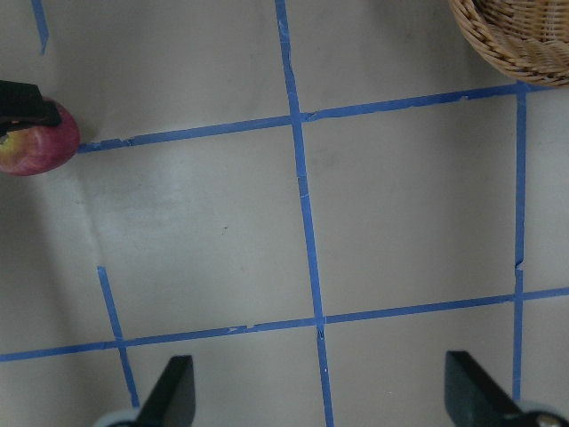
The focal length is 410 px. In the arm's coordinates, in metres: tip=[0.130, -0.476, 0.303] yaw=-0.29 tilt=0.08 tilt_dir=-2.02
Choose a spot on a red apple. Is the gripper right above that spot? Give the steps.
Red apple: at (34, 150)
Going straight down, the gripper lands at: (300, 213)
Gap right in the picture ≈ -0.247 m
Gap up in the picture ≈ 0.079 m
Picture right, in the arm's axes = (cos(yaw), sin(yaw)) = (cos(-0.29), sin(-0.29)) = (0.958, -0.286)
Picture up, in the arm's axes = (-sin(yaw), cos(yaw)) = (0.286, 0.958)
Move = gap right × picture right + gap up × picture up = -0.247 × (0.958, -0.286) + 0.079 × (0.286, 0.958) = (-0.214, 0.146) m
Target = tip + move = (0.130, -0.476) + (-0.214, 0.146) = (-0.084, -0.330) m
Distance to move = √((-0.214)² + 0.146²) = 0.259 m
Lined up (within 0.02 m)? 0.259 ≥ 0.02, so no
